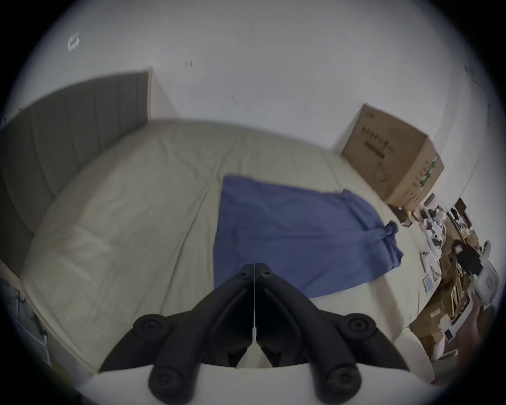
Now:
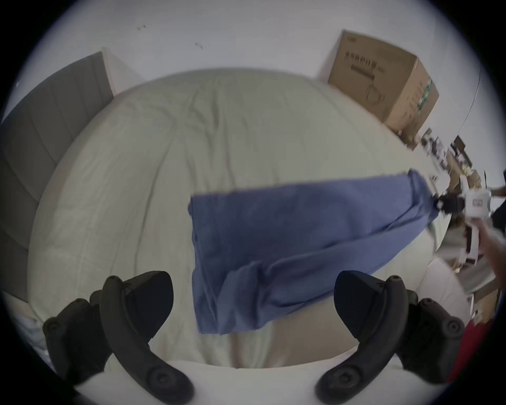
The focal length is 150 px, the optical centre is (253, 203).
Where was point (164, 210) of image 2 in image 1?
[188, 276]
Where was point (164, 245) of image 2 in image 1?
[186, 302]
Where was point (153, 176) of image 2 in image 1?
[180, 242]
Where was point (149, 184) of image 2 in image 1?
[177, 249]
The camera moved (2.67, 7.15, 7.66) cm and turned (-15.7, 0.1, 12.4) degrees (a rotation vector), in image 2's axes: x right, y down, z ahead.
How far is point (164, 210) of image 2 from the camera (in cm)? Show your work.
Same point in image 1: (188, 276)
Lens distortion: too large to triangulate
Depth by eye ≈ 17.1 cm
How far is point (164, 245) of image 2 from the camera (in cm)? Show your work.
Same point in image 1: (186, 302)
Lens distortion: too large to triangulate
Depth by eye ≈ 14.9 cm
